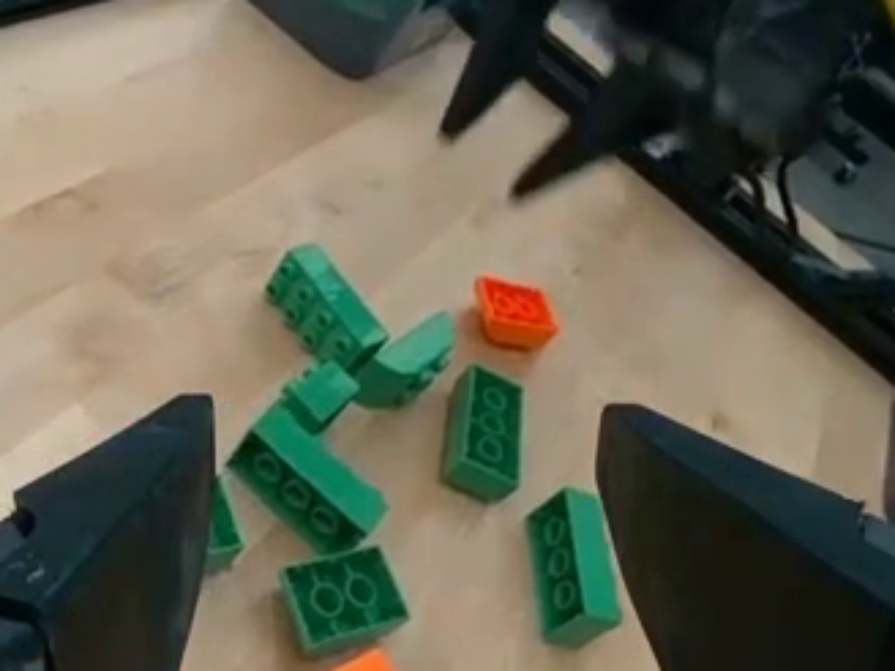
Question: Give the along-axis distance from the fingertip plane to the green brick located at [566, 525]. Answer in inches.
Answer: 10.1

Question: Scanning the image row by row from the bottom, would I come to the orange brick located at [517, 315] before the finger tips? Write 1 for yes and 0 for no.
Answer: 0

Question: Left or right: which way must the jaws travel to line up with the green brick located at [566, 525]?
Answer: right

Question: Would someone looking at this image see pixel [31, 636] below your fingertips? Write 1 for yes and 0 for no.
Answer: 1

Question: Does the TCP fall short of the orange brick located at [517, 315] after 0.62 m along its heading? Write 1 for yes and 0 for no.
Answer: 0

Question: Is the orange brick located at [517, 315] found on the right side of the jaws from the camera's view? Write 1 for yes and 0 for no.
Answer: 1

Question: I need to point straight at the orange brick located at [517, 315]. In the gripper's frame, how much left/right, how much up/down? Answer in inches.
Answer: right by 3.8, down by 4.9

